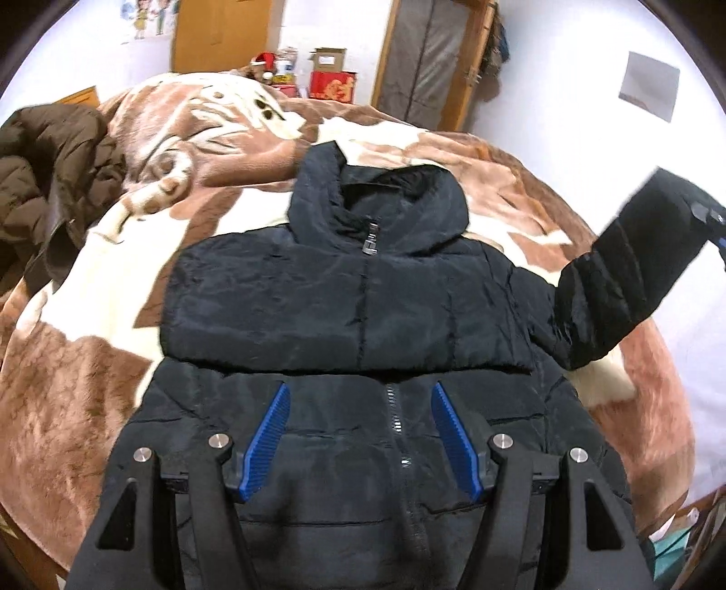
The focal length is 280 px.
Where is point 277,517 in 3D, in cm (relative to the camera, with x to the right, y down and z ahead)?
(-5.7, 14.3, 15.0)

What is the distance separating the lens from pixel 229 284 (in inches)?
10.41

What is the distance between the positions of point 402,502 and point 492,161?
101.2 centimetres

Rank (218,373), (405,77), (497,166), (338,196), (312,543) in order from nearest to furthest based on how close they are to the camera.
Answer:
(312,543)
(218,373)
(338,196)
(497,166)
(405,77)

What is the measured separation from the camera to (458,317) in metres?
0.286

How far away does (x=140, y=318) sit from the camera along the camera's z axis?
273mm

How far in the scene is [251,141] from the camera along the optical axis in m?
0.493

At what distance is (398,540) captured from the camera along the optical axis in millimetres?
150

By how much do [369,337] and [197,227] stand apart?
1.132 feet

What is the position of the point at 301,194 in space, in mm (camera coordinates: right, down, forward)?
(-85, -173, 380)

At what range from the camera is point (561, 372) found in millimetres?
280

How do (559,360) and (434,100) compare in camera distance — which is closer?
(559,360)

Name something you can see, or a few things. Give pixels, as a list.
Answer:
- brown-and-cream blanket (82, 363)

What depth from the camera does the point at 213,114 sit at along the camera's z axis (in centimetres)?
42.8

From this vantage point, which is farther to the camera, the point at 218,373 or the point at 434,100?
the point at 434,100

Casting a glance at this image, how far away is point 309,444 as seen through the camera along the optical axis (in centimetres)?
19.7

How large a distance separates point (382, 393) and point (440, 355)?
68mm

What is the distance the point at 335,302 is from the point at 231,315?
103 millimetres
